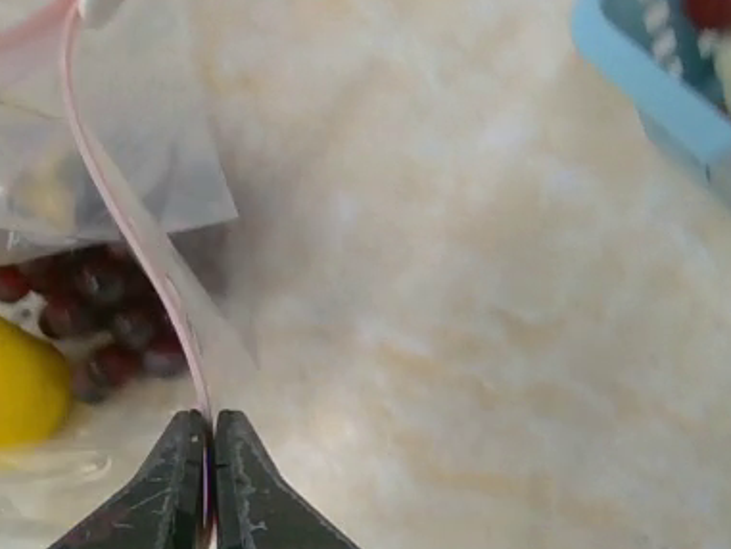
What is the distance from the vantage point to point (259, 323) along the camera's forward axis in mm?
354

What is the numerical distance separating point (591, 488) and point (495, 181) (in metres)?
0.119

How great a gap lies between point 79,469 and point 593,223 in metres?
0.242

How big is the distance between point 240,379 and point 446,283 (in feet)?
0.311

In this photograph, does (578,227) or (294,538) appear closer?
(294,538)

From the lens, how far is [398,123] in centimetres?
35.9

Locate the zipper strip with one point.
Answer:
(110,189)

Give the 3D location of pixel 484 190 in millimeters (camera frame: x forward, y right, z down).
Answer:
(333, 44, -32)

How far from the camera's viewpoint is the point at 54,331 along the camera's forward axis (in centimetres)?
35.3

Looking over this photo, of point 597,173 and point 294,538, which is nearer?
point 294,538

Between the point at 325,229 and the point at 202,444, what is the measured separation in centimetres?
23.8

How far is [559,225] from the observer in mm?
317

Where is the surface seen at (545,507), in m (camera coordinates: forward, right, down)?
(0.286, 0.059, 0.078)

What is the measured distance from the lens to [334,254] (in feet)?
1.152

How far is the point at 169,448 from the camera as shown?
118mm

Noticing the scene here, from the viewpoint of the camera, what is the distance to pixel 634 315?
29.6cm

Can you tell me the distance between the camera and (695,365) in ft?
0.931

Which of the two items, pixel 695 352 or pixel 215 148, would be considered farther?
pixel 215 148
